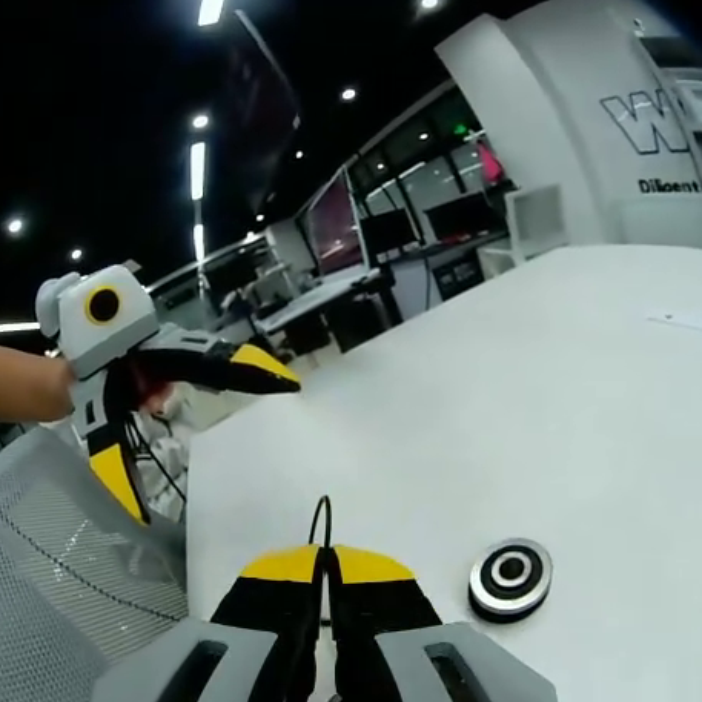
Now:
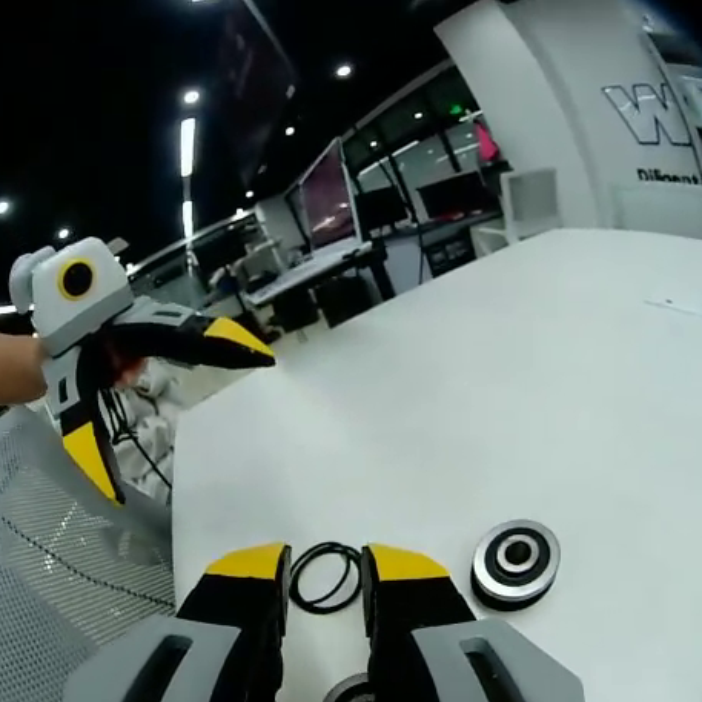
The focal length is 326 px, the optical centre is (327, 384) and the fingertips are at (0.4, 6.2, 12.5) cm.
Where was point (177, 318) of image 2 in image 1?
[203, 345]
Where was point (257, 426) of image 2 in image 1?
[270, 448]
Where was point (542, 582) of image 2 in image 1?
[534, 596]
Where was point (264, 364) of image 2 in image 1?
[291, 390]
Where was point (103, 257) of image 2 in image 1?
[130, 284]
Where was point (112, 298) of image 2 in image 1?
[139, 324]
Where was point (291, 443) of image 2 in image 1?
[303, 464]
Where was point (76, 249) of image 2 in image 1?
[102, 276]
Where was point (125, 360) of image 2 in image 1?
[151, 384]
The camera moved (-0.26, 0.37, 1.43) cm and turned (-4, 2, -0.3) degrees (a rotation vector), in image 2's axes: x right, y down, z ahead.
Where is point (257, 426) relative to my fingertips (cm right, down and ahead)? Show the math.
In image 1: (270, 448)
Lens distortion: small
Corrected for the turn = (270, 448) rotated by (4, -2, 0.3) degrees = (259, 425)
Disparity in x = 259 - 257 = 2 px, too small to triangulate
Depth by eye ≈ 36.4 cm
Right of the camera ≈ -8.0 cm
Down from the camera ≈ 4.8 cm
Offset = (right, down, depth) - fingertips = (-8.0, 4.8, 36.4) - (0.4, 6.2, 12.5) = (-8.4, -1.4, 23.9) cm
Between the fingers? no
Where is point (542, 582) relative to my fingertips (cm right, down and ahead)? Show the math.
In image 1: (534, 596)
Lens distortion: too large to triangulate
Depth by eye ≈ 9.6 cm
Right of the camera ≈ 9.0 cm
Down from the camera ≈ 8.3 cm
Offset = (right, down, depth) - fingertips = (9.0, 8.3, 9.6) - (0.4, 6.2, 12.5) = (8.6, 2.1, -2.9) cm
Between the fingers? no
